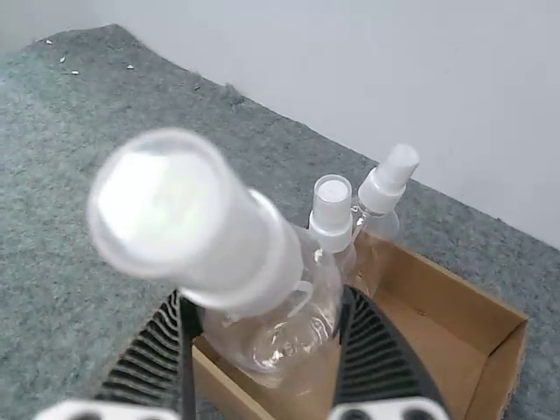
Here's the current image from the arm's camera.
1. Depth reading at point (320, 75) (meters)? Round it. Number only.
0.44
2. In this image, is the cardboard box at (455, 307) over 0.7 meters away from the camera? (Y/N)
N
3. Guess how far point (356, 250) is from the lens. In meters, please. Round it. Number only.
0.25
